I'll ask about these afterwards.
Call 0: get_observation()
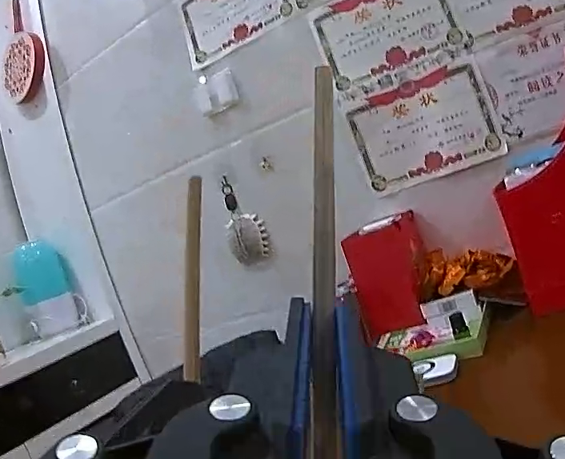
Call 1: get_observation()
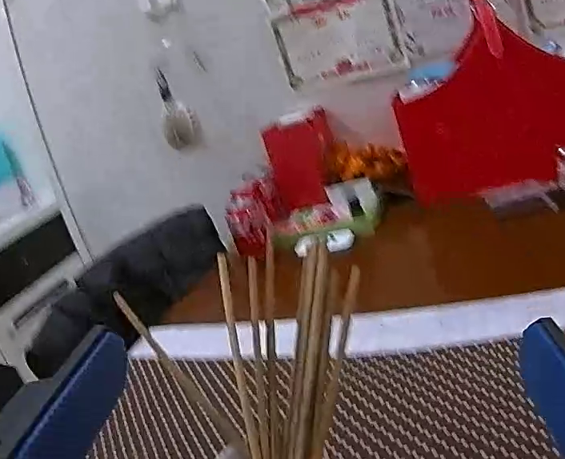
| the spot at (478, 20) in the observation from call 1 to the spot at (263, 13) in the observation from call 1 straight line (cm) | 51.3 |
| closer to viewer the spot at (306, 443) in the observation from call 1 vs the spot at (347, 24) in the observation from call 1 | spot at (306, 443) in the observation from call 1 |
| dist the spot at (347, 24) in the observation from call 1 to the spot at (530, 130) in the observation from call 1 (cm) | 45.7 |
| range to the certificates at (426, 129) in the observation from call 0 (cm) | 88.7 |
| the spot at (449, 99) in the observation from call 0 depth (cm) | 85.4 |
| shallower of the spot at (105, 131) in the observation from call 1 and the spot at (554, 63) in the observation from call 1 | spot at (554, 63) in the observation from call 1 |
